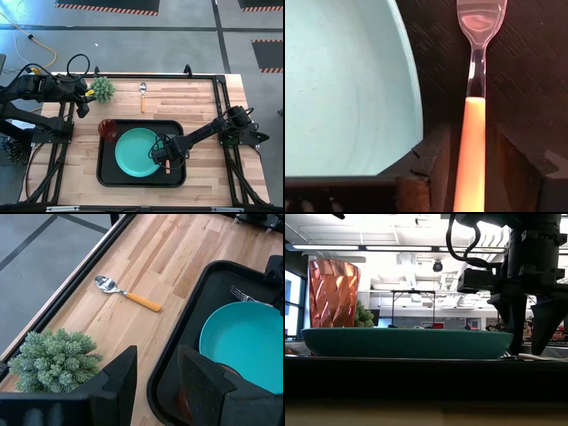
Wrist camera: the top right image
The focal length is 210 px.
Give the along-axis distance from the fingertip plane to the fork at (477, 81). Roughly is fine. ~0.01 m.
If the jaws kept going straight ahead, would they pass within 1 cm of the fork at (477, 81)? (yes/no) No.
